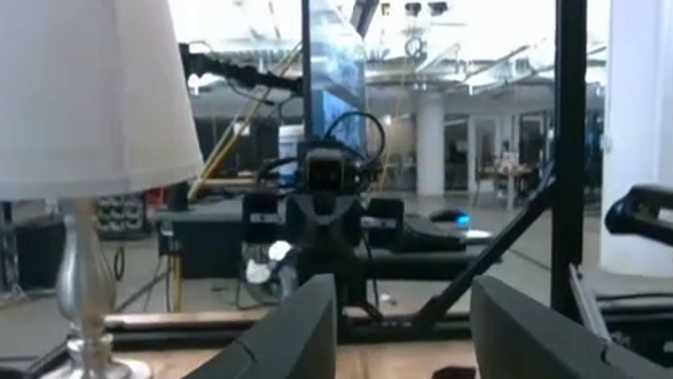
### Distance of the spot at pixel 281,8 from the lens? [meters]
around 4.505 meters

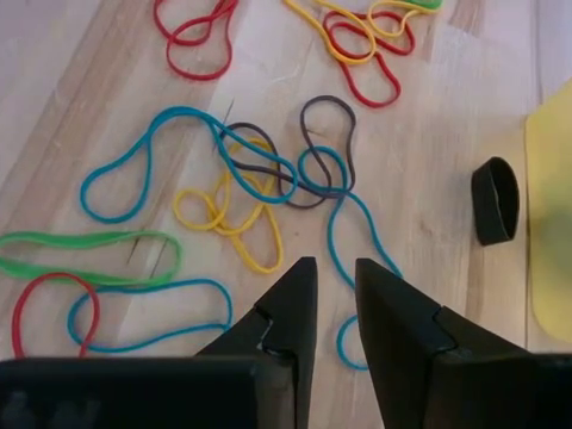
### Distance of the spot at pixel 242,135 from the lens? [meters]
around 0.221 meters

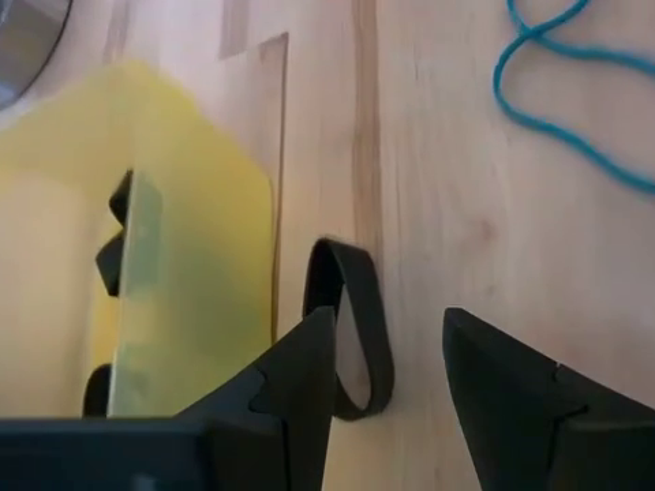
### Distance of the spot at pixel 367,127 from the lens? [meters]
around 0.167 meters

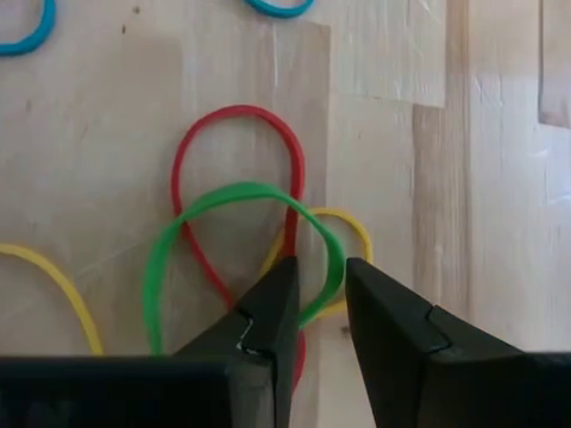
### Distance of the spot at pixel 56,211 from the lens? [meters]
around 0.096 meters

